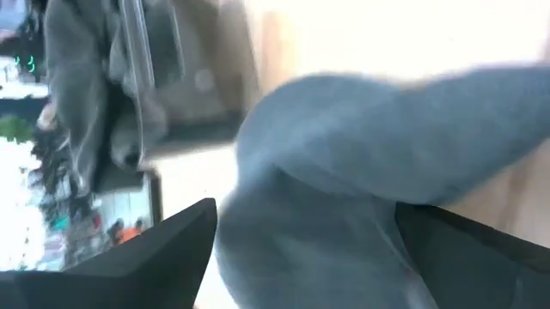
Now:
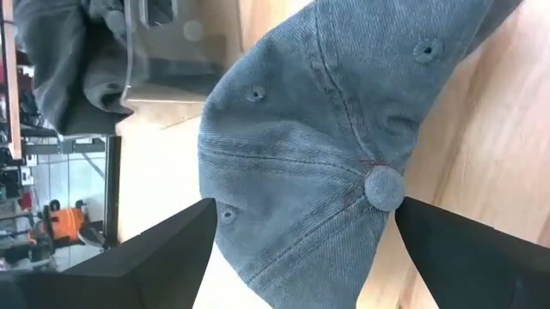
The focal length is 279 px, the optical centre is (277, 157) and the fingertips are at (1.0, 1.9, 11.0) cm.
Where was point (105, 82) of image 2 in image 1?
[127, 143]
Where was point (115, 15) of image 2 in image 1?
[128, 80]
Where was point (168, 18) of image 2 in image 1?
[176, 75]
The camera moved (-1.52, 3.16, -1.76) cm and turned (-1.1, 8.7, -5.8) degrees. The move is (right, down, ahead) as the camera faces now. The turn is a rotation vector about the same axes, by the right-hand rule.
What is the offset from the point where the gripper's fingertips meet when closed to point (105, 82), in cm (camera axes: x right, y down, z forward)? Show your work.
In image 1: (127, 143)
Lens distortion: small
With the camera's turn undone = (127, 143) rotated by (1.1, -8.7, 5.8) degrees = (70, 117)
Disparity in x = 70 − 105 = -35 px
Pixels from centre = 70 − 277 = -207 px
Depth = (focal length × move right − pixels from centre × move ahead) / disparity = (279 × (-1.52) − (-207) × (-1.76)) / (-35) = (-424.08 − 364.32) / (-35) = -788.4 / (-35) = 22.5 cm
Right of the camera = (x − centre x) × depth / focal length = (105 − 277) × 22.5 / 279 = -13.9 cm
Down from the camera = (y − centre y) × depth / focal length = (82 − 157) × 22.5 / 279 = -6.0 cm
Offset = (right, down, depth) − fingertips = (-13.9, -6.0, 22.5) − (1.0, 1.9, 11.0) = (-14.9, -7.9, 11.5) cm
Would the fingertips close on that exact spot? no
